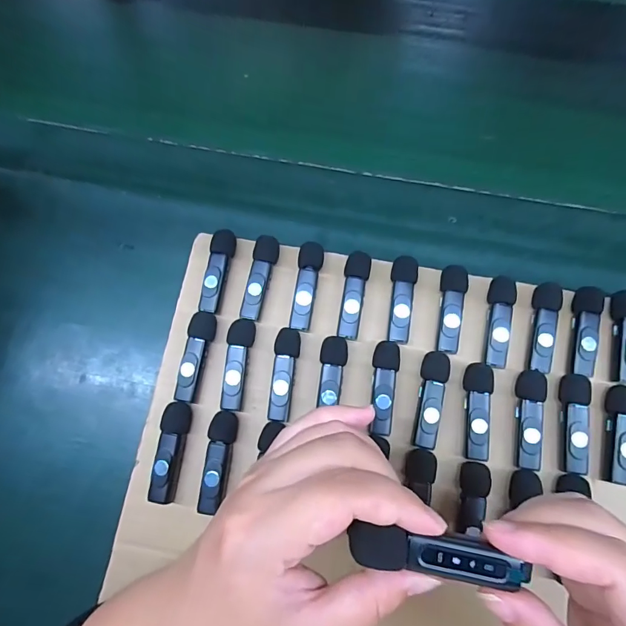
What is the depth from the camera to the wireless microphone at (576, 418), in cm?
28.1
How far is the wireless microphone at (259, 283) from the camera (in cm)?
31.4
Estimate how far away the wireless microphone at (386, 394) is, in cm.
29.2
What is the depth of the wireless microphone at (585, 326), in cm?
29.7
